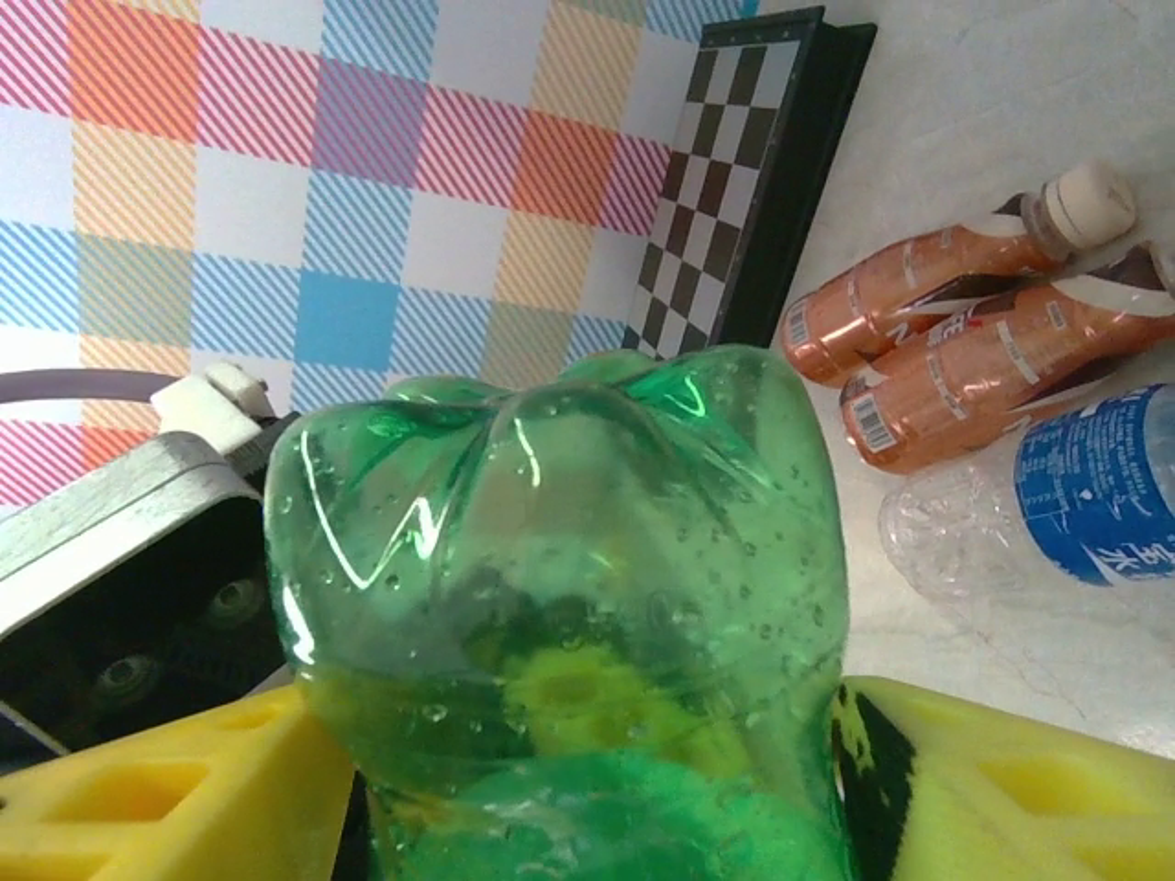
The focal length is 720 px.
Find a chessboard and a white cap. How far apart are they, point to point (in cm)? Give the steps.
Chessboard: at (773, 83), depth ≈ 47.9 cm
White cap: at (1091, 210), depth ≈ 28.0 cm
Gap across the image ≈ 16.5 cm
Depth gap = 47.9 − 28.0 = 19.9 cm
Total distance = √(gap across the image² + depth gap²) = √(16.5² + 19.9²) = 25.9 cm
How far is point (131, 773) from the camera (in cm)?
6.9
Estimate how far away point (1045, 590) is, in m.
0.31
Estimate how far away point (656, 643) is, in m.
0.06
